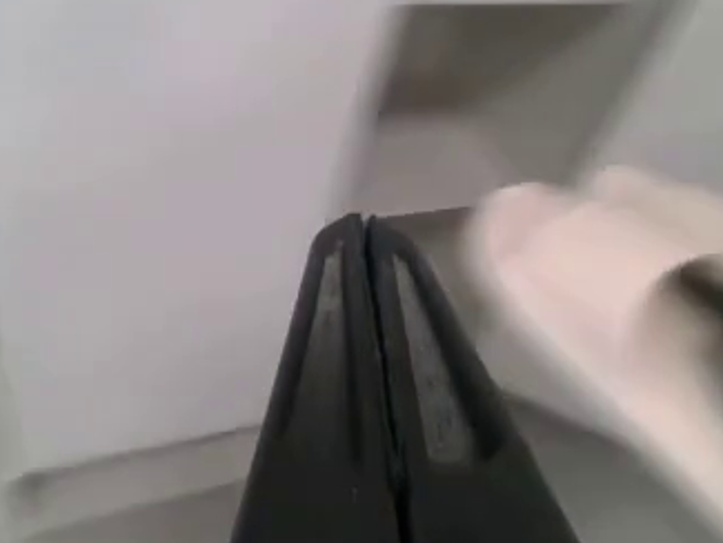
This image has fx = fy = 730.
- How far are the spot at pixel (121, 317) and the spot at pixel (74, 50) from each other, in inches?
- 6.3 inches
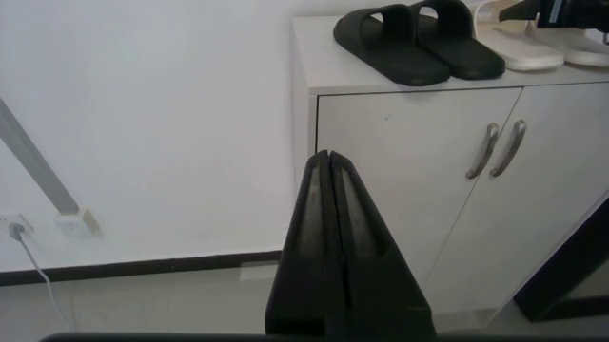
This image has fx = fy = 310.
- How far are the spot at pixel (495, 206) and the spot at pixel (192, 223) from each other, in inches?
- 24.9 inches
